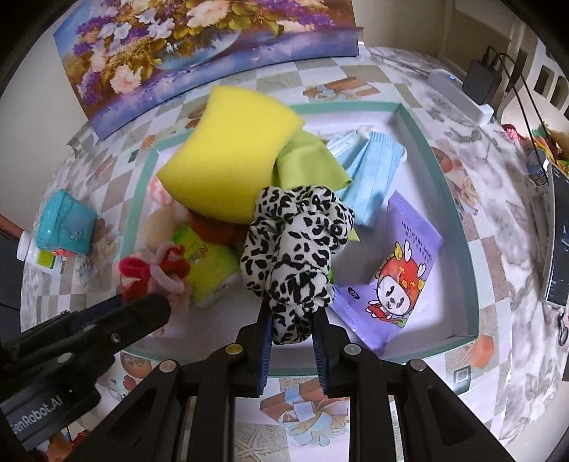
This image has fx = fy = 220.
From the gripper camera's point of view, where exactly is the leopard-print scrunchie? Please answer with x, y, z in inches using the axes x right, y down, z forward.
(0.2, -0.4, 4.0)
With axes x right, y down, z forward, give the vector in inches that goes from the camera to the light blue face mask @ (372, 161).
(2.6, -2.8, 6.0)
